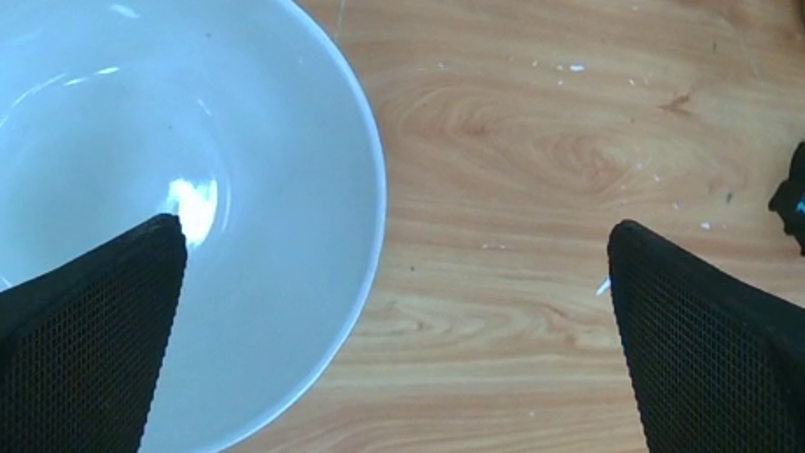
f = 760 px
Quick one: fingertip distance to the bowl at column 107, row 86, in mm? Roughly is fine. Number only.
164

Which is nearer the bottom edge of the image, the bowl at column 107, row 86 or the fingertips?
the fingertips

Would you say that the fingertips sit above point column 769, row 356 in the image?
yes

